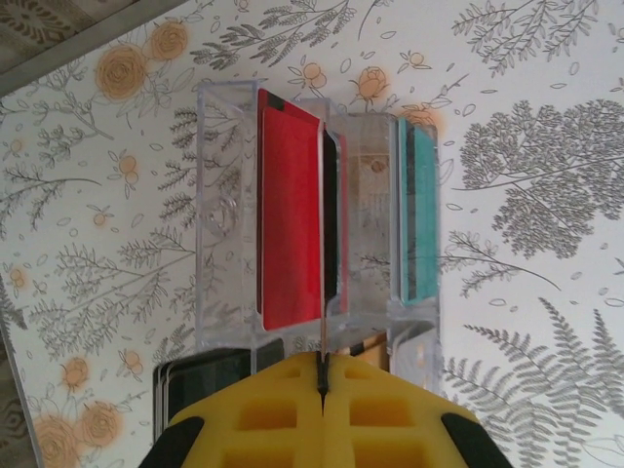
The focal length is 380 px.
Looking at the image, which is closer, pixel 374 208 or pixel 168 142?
pixel 374 208

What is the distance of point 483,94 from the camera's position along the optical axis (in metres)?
0.22

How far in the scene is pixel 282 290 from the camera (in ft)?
0.49

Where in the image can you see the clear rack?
(224, 243)

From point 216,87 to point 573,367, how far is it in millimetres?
271

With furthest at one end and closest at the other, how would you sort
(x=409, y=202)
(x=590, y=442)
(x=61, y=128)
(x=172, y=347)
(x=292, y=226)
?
(x=61, y=128), (x=172, y=347), (x=590, y=442), (x=409, y=202), (x=292, y=226)

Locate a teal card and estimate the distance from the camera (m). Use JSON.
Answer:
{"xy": [422, 214], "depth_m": 0.187}

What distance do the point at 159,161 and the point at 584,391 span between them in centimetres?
29.0

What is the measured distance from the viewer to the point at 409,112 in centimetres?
22.7

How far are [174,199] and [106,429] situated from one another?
163 mm

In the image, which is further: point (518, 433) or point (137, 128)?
point (137, 128)

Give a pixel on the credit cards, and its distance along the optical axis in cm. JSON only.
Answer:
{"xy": [289, 224], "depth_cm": 15.4}

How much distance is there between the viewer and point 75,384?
26.1cm

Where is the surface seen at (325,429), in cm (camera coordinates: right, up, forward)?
(0.2, -3.1, 5.9)

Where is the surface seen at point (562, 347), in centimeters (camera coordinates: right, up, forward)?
(13.6, -6.2, 20.8)

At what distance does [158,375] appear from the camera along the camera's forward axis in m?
0.13

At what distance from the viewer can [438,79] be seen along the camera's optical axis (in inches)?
8.83

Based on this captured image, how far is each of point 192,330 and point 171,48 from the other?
0.19 meters

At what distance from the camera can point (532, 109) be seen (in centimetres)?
21.4

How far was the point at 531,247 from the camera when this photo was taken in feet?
0.70
